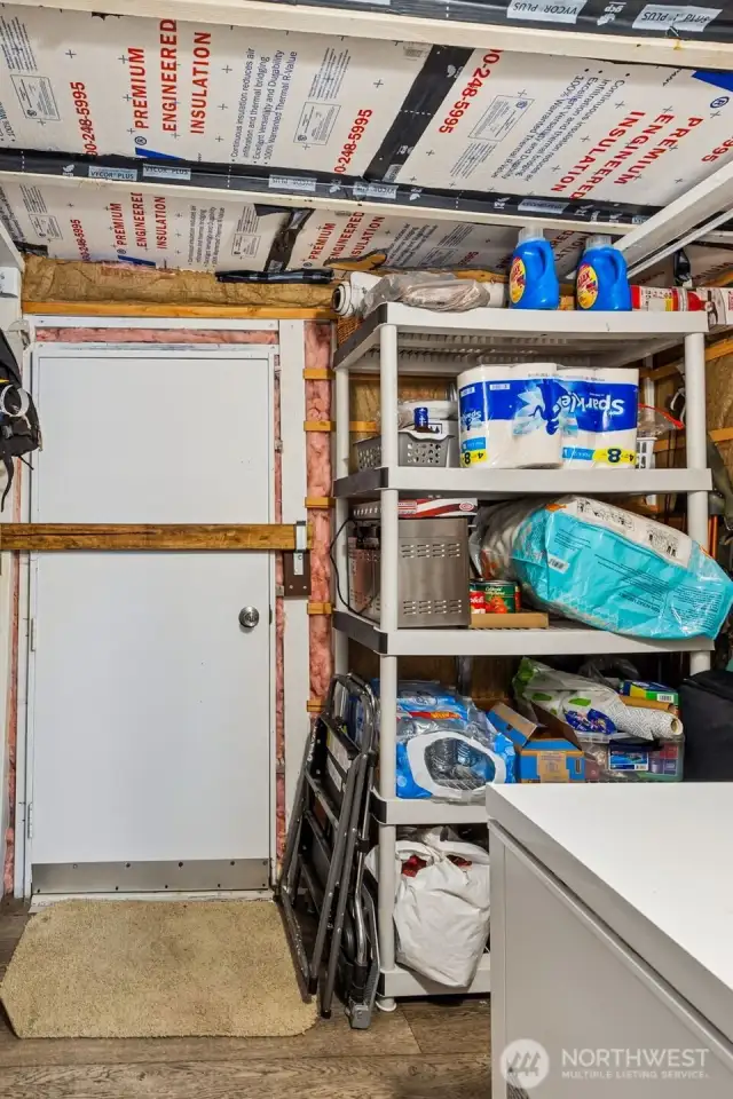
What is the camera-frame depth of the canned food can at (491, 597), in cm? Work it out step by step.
Opposite edges: (469, 597), (521, 598)
Physical size across the view ≈ 15.8 cm
Size in pixels = √((521 − 469)² + (598 − 597)²) = 52 px
Focal length ≈ 790 px
Depth = focal length × physical size / size in pixels = 790 × 15.8 / 52 = 240.0 cm
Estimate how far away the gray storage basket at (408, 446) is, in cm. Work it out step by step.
Opposite edges: (353, 451), (458, 448)
Physical size across the view ≈ 31.7 cm
Size in pixels = √((458 − 353)² + (451 − 448)²) = 105 px
Depth = focal length × physical size / size in pixels = 790 × 31.7 / 105 = 238.5 cm
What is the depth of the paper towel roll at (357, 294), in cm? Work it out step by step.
Opposite edges: (367, 272), (339, 317)
Physical size across the view ≈ 17.5 cm
Size in pixels = √((367 − 339)² + (317 − 272)²) = 53 px
Depth = focal length × physical size / size in pixels = 790 × 17.5 / 53 = 260.8 cm
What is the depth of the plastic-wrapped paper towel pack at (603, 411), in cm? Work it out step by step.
Opposite edges: (598, 368), (598, 467)
Physical size across the view ≈ 29.1 cm
Size in pixels = 467 − 368 = 99 px
Depth = focal length × physical size / size in pixels = 790 × 29.1 / 99 = 232.2 cm
